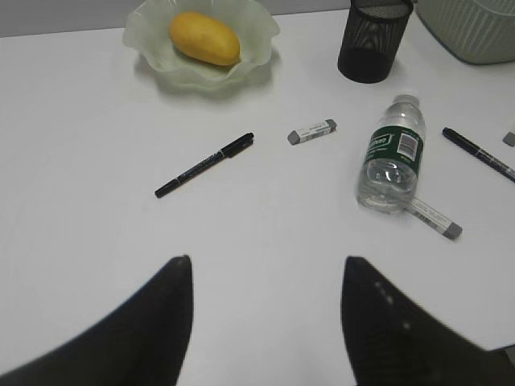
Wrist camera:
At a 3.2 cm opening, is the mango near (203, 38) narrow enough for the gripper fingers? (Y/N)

N

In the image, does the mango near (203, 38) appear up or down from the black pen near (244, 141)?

up

